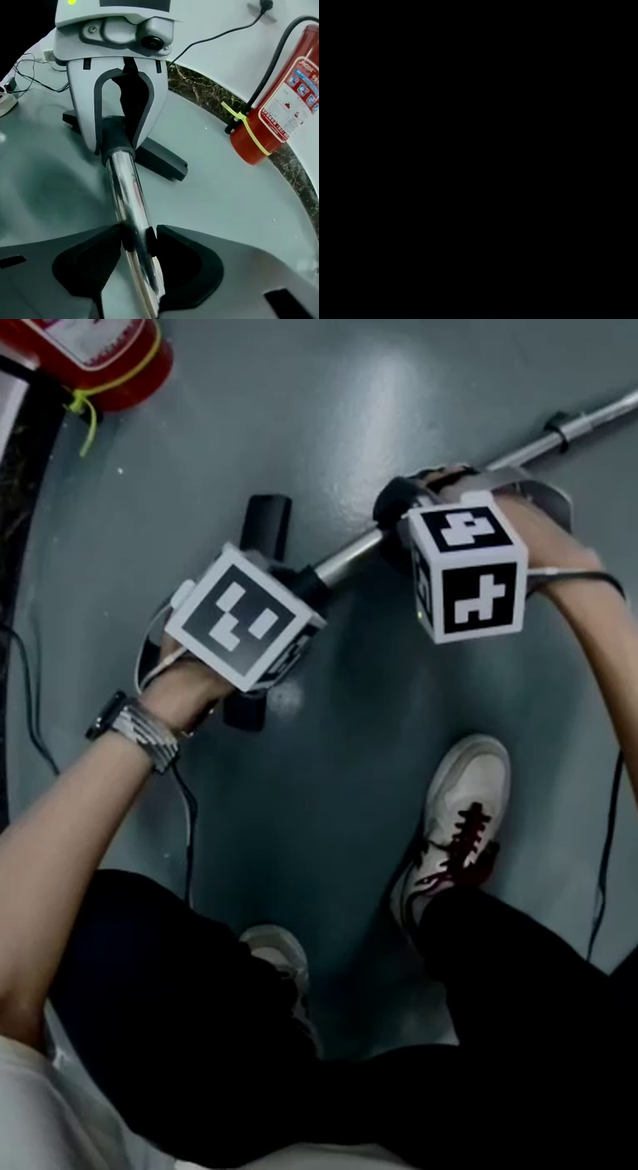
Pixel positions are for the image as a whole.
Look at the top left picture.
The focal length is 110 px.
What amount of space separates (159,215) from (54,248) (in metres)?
0.15

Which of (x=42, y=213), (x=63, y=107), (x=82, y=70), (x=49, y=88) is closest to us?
(x=82, y=70)

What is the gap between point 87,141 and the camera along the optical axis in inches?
4.11

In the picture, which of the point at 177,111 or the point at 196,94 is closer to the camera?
the point at 177,111

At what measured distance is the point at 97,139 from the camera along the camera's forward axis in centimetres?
11.0

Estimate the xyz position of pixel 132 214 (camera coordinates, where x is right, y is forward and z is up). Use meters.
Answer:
(-0.024, 0.097, -0.052)

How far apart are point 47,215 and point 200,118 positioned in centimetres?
44.7

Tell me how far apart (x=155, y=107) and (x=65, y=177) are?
0.18 meters

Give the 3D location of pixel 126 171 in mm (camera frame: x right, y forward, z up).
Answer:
(-33, 111, -12)

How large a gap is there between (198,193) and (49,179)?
10.96 inches

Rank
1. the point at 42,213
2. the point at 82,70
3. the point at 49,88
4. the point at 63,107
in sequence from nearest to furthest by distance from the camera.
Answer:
1. the point at 82,70
2. the point at 42,213
3. the point at 63,107
4. the point at 49,88

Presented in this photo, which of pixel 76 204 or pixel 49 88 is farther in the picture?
pixel 49 88

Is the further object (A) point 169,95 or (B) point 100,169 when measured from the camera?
(A) point 169,95

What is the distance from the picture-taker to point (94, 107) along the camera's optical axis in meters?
0.09

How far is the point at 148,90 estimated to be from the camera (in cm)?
11.9

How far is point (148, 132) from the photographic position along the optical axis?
0.480 ft

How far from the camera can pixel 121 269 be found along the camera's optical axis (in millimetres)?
110

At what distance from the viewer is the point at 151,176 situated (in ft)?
0.66

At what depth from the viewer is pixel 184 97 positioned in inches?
15.89

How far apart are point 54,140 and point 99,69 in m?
0.20

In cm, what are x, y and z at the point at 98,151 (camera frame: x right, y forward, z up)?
(-7.0, 11.9, 1.0)

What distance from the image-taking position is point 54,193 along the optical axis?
0.430 feet

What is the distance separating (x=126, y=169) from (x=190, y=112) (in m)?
0.33
